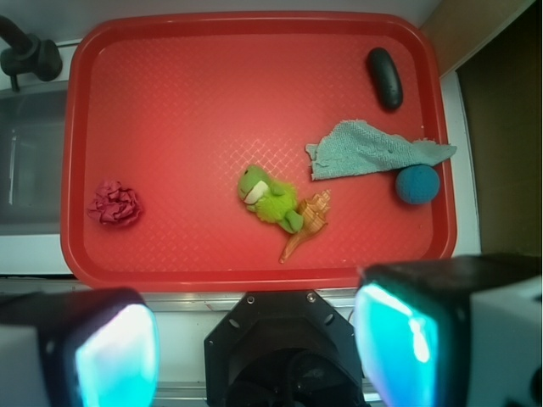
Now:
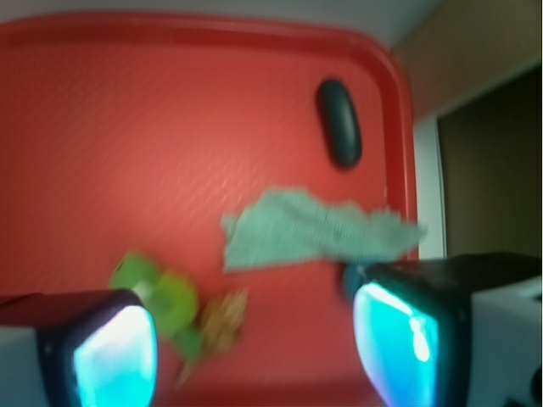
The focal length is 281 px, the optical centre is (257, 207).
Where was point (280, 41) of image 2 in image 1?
[338, 26]
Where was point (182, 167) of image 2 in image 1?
[276, 114]
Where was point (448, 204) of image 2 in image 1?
[472, 137]
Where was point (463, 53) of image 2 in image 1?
[468, 22]
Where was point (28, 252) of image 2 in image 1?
[174, 174]
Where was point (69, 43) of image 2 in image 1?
[191, 34]
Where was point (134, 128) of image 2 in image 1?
[242, 89]
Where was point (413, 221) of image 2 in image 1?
[445, 144]
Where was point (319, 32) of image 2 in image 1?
[366, 17]
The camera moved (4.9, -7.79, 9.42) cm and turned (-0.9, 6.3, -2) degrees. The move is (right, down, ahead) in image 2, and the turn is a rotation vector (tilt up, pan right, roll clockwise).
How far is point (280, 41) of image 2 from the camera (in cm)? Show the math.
Match in image 1: (338, 26)
Lens distortion: too large to triangulate
Depth ≈ 23.0 cm
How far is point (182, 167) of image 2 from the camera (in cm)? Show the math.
Match in image 1: (276, 114)
Lens distortion: small
Without the rotation = (276, 114) rotated by (0.9, -6.3, 2) degrees = (248, 109)
Shift in x = 248 - 182 = 66 px
Pixels from centre = 248 - 257 = -9 px
Depth = (focal length · move right - pixels from centre · move ahead) / shift = (281 · 4.9 - (-9) · 9.42) / 66 = (1376.9 - (-84.78)) / 66 = 1461.68 / 66 = 22.1 cm
